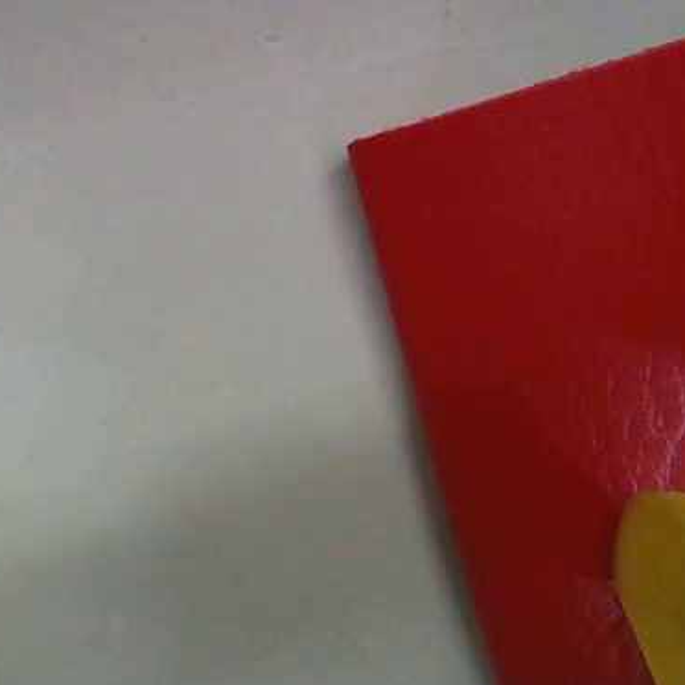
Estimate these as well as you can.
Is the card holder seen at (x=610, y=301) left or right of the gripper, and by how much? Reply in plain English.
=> That's 1.8 inches to the right.
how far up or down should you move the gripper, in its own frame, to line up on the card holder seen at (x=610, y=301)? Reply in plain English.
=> 1.0 inches up.
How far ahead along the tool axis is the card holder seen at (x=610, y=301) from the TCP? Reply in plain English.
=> 0.5 inches forward.
